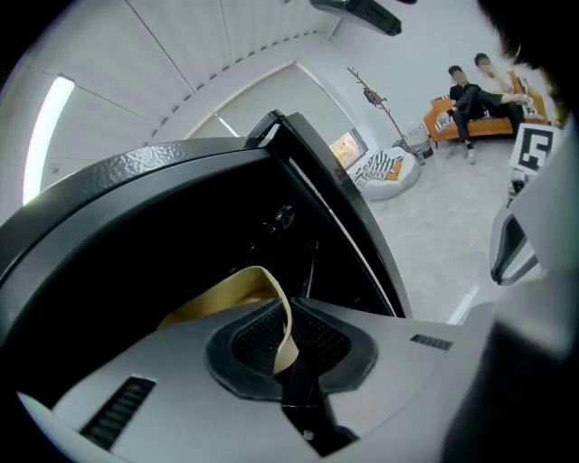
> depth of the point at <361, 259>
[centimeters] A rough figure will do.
23 centimeters
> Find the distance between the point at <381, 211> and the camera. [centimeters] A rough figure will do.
155 centimeters
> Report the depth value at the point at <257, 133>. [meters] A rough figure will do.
0.15 meters
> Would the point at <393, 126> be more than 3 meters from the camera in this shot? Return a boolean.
false
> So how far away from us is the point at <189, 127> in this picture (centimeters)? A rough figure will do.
148 centimeters
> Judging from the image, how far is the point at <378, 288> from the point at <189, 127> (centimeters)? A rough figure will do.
266 centimeters
